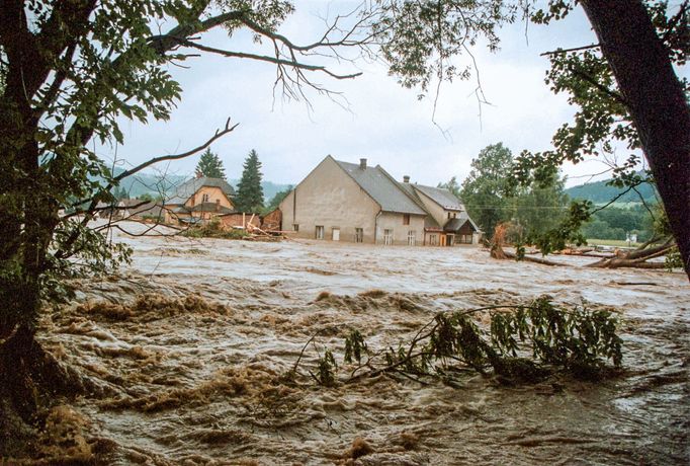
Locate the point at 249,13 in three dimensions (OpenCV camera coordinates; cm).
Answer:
(-148, -339, 668)

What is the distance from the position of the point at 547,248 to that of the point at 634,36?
1969mm

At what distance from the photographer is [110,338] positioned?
173 inches

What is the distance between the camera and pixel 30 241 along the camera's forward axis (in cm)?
246

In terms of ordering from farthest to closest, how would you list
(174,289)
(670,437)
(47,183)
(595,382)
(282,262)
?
(282,262) > (174,289) > (595,382) > (670,437) > (47,183)

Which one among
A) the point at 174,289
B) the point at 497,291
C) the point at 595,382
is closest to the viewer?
the point at 595,382

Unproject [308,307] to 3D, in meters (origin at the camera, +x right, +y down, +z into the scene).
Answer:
(-0.60, 1.20, 6.97)

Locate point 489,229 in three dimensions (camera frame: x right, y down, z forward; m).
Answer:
(20.55, -0.50, 61.44)

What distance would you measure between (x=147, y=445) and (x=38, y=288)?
1085mm

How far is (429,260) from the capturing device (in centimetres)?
2012

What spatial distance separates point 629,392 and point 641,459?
4.49 ft

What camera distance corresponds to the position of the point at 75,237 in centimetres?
256

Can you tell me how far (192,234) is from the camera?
11.2ft

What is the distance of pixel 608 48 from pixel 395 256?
18514 millimetres

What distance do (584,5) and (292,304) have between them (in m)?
5.62

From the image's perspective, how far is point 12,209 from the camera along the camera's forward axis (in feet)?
7.07

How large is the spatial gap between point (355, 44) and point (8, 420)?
6.10 meters

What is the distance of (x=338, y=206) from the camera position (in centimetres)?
3791

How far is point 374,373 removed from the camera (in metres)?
3.81

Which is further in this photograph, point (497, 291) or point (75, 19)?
point (497, 291)

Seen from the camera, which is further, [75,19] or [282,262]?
[282,262]

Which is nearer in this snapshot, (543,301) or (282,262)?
(543,301)

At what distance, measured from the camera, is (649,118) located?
2.79m
